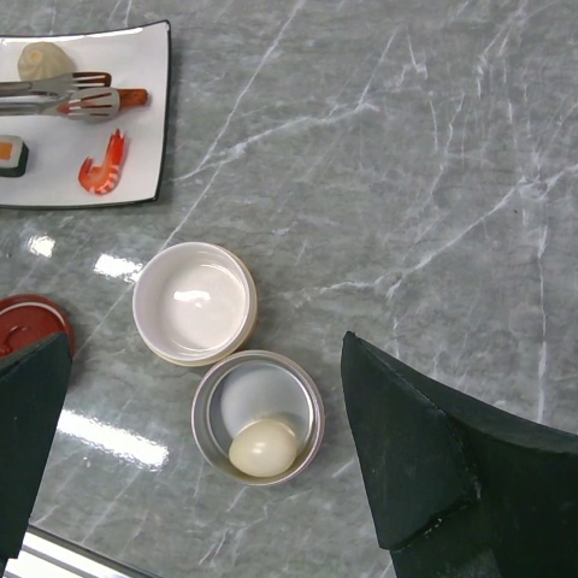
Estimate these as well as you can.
Q1. What's the approach distance from the fingertips to the shrimp? (Unit: centimeters) No need to be exact. Tell me briefly.
A1. 33 cm along the approach axis.

Q2. Along the approach axis only, how far from the fingertips to the white egg at 263,450? (Unit: centimeters) No need to be exact. Tell me briefly.
A2. 7 cm or so.

Q3. Give the horizontal offset in the image from the fingertips to the white egg at 263,450. (Unit: centimeters) No need to be exact. Tell me briefly.
A3. Just about 4 cm to the right.

Q4. Left or right: which way must the jaws travel to line up with the shrimp? Tell me briefly.
A4. Easy: left.

